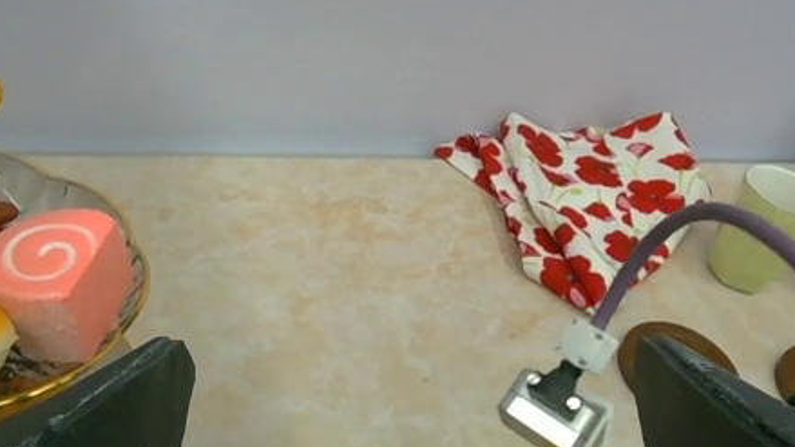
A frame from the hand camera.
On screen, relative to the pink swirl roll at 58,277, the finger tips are lower.
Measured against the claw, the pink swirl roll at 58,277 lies left.
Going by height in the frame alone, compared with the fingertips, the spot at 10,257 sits higher.
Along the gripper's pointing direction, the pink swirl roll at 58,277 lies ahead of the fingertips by 10.3 centimetres.
